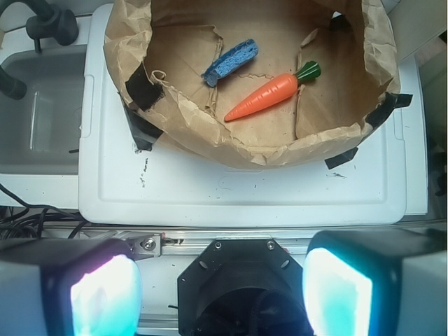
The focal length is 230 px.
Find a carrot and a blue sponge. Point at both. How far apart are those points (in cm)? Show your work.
Carrot: pixel (267, 96), depth ≈ 26.7 cm
Blue sponge: pixel (229, 61), depth ≈ 25.8 cm
Offset across the image ≈ 5.7 cm
Depth offset = 26.7 − 25.8 = 0.9 cm
Distance = √(offset across the image² + depth offset²) = √(5.7² + 0.9²) = 5.8 cm
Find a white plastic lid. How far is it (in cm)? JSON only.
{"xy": [238, 189], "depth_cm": 28.0}
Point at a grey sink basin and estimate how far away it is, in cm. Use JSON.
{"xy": [38, 119], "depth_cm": 32.4}
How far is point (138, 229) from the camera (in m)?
0.28
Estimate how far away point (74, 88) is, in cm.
32.2
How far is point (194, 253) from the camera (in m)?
0.28
